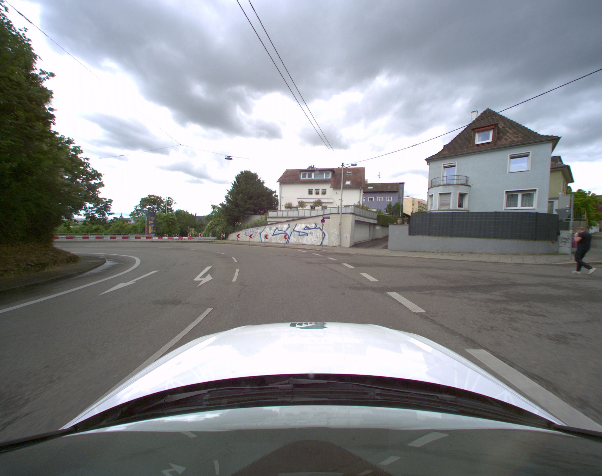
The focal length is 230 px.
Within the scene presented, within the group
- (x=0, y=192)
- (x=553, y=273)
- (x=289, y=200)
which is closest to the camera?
(x=553, y=273)

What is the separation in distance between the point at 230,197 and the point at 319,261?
29674 millimetres

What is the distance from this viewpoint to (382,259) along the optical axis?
43.2 ft

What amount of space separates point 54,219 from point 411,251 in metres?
25.2

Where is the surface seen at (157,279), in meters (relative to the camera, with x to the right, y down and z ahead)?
(-5.85, 1.65, 8.90)

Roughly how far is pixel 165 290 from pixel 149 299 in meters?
0.97

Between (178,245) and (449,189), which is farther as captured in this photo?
(178,245)

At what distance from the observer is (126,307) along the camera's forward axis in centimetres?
519

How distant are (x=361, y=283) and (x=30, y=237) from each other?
68.3 ft

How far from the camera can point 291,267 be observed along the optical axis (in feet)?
35.6

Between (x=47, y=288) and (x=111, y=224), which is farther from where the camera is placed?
(x=111, y=224)

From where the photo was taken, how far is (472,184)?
62.8 ft

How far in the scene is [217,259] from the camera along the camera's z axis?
15.2 m

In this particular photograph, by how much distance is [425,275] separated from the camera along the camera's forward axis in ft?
26.3

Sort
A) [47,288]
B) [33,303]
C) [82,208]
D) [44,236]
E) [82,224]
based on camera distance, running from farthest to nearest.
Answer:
[82,224] → [82,208] → [44,236] → [47,288] → [33,303]

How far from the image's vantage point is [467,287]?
6185 mm

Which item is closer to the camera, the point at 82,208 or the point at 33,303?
the point at 33,303

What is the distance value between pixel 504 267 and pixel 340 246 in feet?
45.1

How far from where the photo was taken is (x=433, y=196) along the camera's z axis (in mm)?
21353

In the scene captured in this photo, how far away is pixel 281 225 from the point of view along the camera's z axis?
29096mm

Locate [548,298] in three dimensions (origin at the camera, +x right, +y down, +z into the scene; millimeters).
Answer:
(5535, 1385, 5114)

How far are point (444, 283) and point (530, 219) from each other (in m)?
13.2

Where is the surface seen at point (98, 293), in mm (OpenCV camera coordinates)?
(-6147, 1676, 6700)
